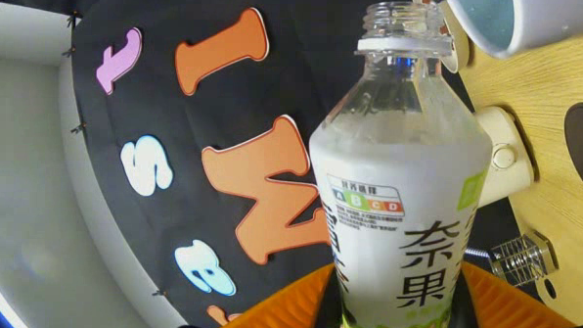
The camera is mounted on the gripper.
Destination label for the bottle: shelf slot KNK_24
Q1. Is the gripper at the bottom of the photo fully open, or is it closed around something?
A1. Closed around an object

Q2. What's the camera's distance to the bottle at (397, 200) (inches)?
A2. Approximately 3.1 in.

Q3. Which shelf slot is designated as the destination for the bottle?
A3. KNK_24

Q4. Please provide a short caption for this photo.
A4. Labelled bottle before a decorated dark backdrop

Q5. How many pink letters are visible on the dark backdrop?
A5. There is one pink letter on the dark backdrop.

